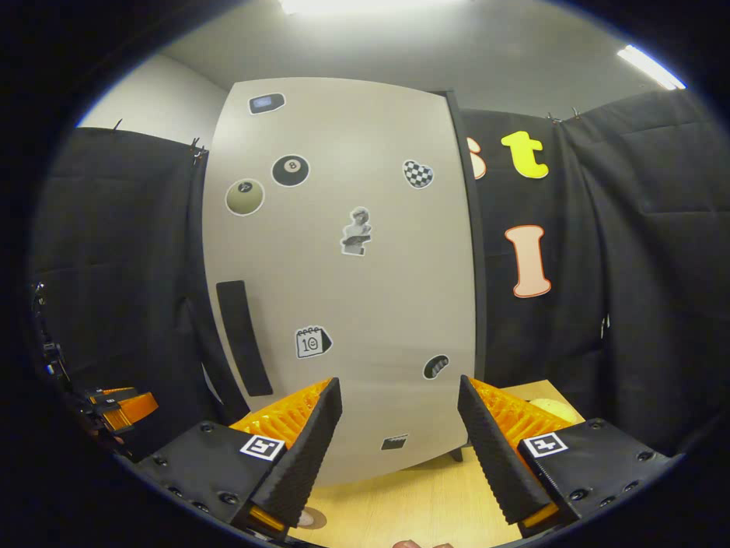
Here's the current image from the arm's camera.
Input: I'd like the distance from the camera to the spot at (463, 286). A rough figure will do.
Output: approximately 34 centimetres
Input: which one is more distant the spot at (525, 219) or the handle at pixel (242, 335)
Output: the spot at (525, 219)
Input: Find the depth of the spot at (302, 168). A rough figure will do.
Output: approximately 25 centimetres
